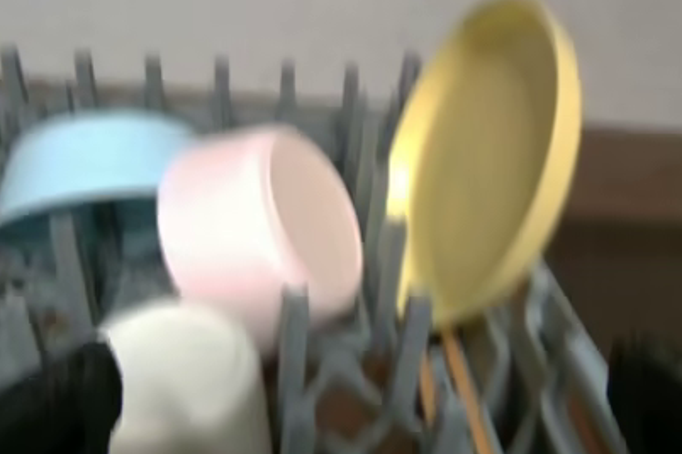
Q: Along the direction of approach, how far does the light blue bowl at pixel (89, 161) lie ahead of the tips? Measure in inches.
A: about 6.1 inches
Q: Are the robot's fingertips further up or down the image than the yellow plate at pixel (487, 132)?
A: down
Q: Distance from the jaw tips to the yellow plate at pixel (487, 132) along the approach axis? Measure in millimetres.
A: about 228 millimetres
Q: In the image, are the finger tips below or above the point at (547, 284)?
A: below
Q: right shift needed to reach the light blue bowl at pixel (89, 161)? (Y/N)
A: N
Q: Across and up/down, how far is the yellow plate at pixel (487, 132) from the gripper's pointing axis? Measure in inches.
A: right: 3.0 inches / down: 2.0 inches
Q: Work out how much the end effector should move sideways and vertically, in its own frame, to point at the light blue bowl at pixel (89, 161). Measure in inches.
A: left: 4.8 inches / down: 1.4 inches
